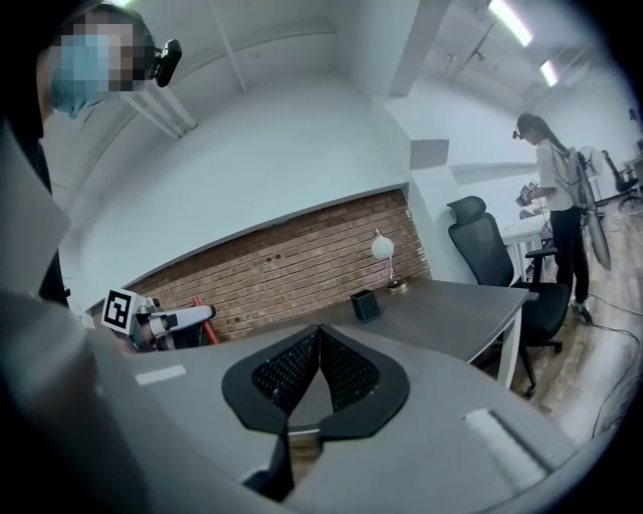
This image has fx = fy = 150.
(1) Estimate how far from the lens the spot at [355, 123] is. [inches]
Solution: 40.1
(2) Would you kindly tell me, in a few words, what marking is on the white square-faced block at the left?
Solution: A black-and-white square fiducial-style marker
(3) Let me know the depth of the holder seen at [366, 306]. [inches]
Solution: 24.0
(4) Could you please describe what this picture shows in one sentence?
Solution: A wide-angle view from a gripper shows its black jaws over a grey desk in an office-like room, with a person in a face mask at the upper left, another person standing at the right near a black office chair, and a brick-patterned strip along the white wall.
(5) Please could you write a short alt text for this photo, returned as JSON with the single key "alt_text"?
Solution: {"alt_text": "Fisheye view of black gripper jaws above a grey desk, with two people and an office chair in a bright room"}
